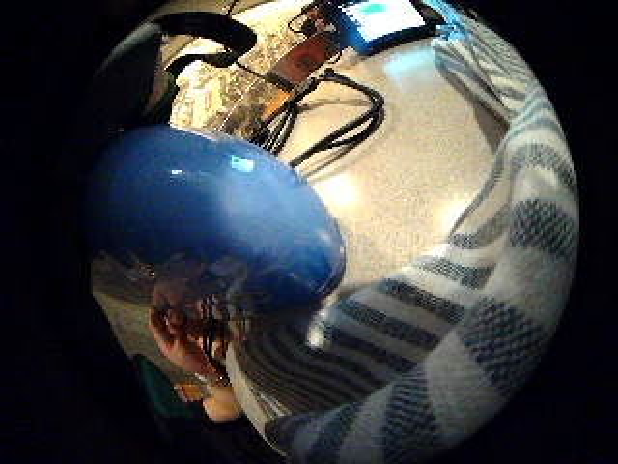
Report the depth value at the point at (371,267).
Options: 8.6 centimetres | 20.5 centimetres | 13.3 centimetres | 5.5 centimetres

8.6 centimetres

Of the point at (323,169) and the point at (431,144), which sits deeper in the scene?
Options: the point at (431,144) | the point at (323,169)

the point at (323,169)

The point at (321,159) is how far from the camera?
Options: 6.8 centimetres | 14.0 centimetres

14.0 centimetres

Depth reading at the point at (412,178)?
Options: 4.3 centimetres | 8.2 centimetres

8.2 centimetres

